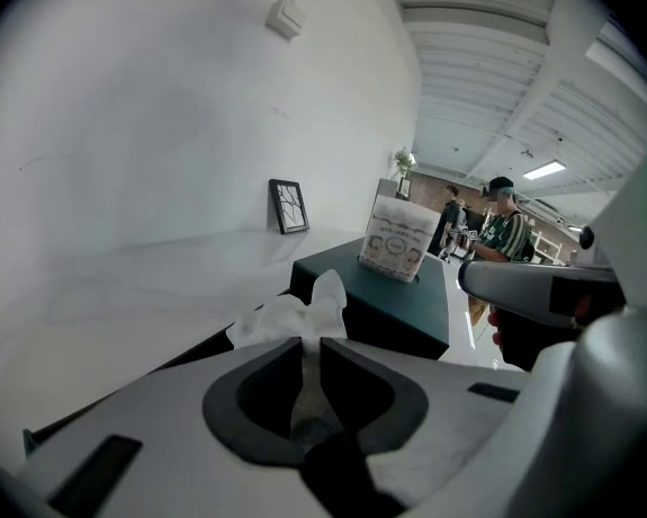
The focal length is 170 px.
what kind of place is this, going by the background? It's a large indoor space with white walls, a high white ceiling and a few people in the background.
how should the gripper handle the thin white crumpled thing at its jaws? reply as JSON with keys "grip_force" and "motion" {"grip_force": "light, just enough to keep it from slipping", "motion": "slow and smooth, no sharp tugs so it doesn't tear"}
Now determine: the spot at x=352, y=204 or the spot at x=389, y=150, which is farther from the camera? spot at x=389, y=150
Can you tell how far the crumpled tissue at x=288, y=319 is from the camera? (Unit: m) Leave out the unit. 0.109
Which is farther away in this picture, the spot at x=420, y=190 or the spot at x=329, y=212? spot at x=420, y=190
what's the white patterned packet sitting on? a dark green box
